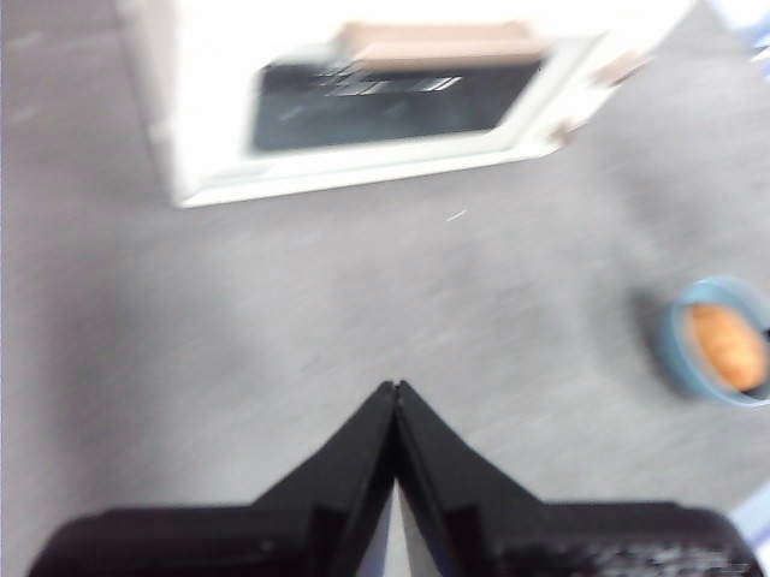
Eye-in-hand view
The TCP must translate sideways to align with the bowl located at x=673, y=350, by 9.9 in to the right.
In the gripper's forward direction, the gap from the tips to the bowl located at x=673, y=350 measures 13.4 in.
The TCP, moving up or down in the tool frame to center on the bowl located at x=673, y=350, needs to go 6.1 in down.
